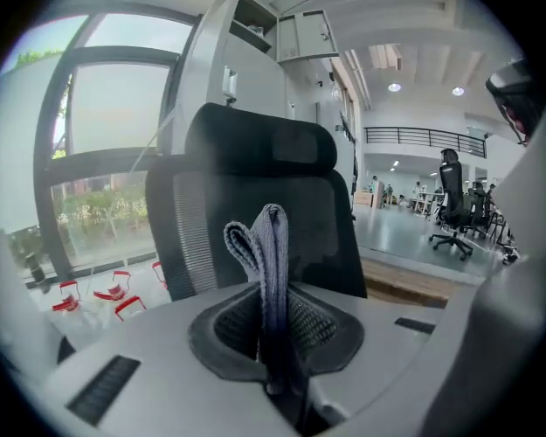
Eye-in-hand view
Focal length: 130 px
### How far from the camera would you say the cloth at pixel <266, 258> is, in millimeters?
97 mm

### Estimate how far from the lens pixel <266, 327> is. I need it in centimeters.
9.0 cm

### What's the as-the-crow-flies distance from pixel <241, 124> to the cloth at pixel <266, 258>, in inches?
11.6 in

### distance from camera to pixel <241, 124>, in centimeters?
25.6 cm

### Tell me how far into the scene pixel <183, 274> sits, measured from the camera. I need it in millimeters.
217 mm

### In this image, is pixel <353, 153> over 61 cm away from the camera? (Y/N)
Y

